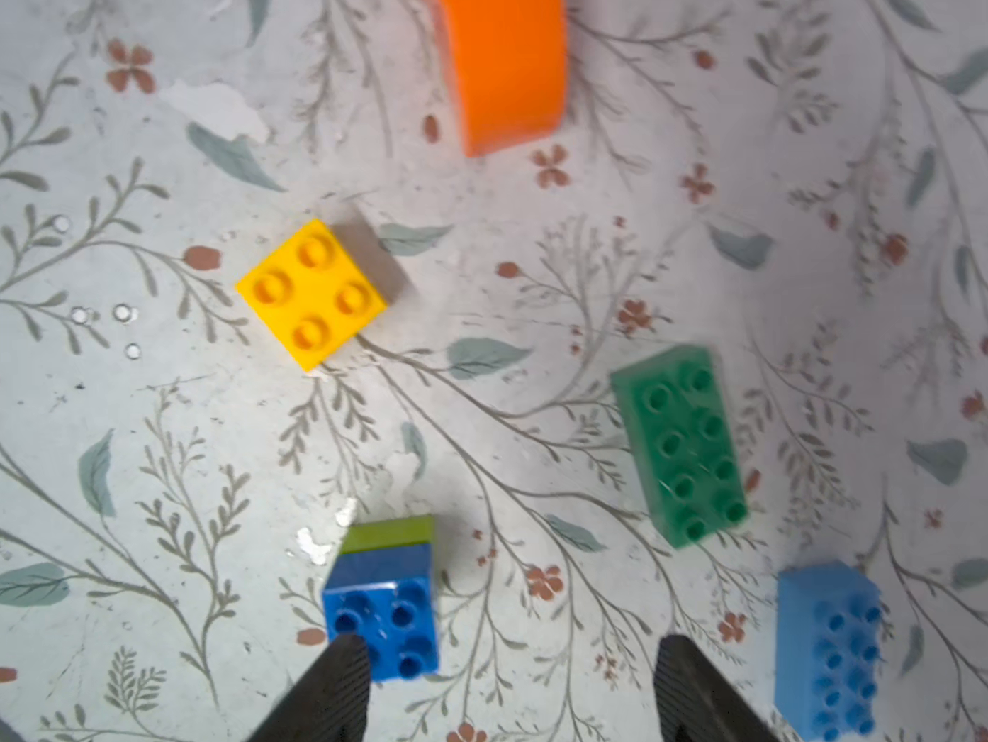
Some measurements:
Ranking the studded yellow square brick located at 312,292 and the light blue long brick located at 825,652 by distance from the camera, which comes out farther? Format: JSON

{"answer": "light blue long brick"}

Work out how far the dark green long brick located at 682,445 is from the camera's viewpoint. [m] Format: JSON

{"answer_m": 0.166}

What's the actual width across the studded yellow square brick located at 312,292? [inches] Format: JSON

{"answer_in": 1.3}

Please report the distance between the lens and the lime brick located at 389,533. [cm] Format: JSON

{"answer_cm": 17.0}

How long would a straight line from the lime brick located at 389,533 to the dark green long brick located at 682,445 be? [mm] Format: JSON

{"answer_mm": 107}

